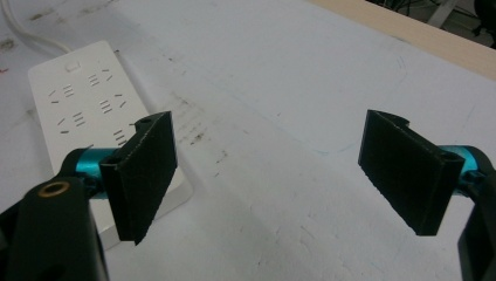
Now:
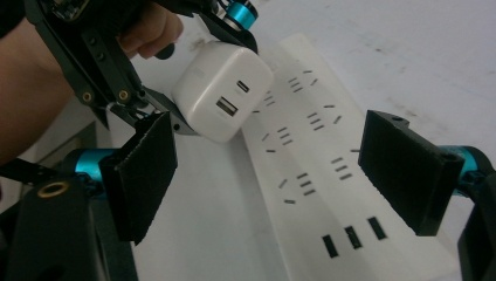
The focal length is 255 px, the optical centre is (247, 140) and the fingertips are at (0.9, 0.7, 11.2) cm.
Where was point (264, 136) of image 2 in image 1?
[60, 121]
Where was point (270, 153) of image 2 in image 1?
[64, 135]
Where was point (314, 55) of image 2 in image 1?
[112, 58]
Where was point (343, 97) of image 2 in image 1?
[129, 89]
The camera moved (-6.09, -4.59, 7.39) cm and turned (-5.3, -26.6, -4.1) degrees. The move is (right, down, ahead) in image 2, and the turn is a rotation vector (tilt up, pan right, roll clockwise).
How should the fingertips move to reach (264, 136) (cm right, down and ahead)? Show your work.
In image 1: (60, 121)
Lens distortion: small
With the camera's turn undone = (60, 121) rotated by (5.3, 26.6, 4.1) degrees = (205, 95)
Shift in x = 205 - 264 = -59 px
Pixels from centre = 205 - 247 = -42 px
Depth = (focal length * move right - pixels from centre * move ahead) / shift = (255 * (-6.09) - (-42) * 7.39) / (-59) = (-1552.95 - (-310.38)) / (-59) = -1242.57 / (-59) = 21.1 cm
Right of the camera = (x - centre x) * depth / focal length = (264 - 247) * 21.1 / 255 = 1.4 cm
Down from the camera = (y - centre y) * depth / focal length = (136 - 140) * 21.1 / 255 = -0.3 cm
Offset = (right, down, depth) - fingertips = (1.4, -0.3, 21.1) - (0.9, 0.7, 11.2) = (0.5, -1.0, 9.9) cm
Between the fingers? no
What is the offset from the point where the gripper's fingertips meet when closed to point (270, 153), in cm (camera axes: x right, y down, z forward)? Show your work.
In image 1: (64, 135)
Lens distortion: small
With the camera's turn undone = (64, 135) rotated by (5.3, 26.6, 4.1) degrees = (207, 107)
Shift in x = 207 - 270 = -63 px
Pixels from centre = 207 - 247 = -40 px
Depth = (focal length * move right - pixels from centre * move ahead) / shift = (255 * (-6.09) - (-40) * 7.39) / (-63) = (-1552.95 - (-295.6)) / (-63) = -1257.35 / (-63) = 20.0 cm
Right of the camera = (x - centre x) * depth / focal length = (270 - 247) * 20.0 / 255 = 1.8 cm
Down from the camera = (y - centre y) * depth / focal length = (153 - 140) * 20.0 / 255 = 1.0 cm
Offset = (right, down, depth) - fingertips = (1.8, 1.0, 20.0) - (0.9, 0.7, 11.2) = (0.9, 0.3, 8.8) cm
Between the fingers? no
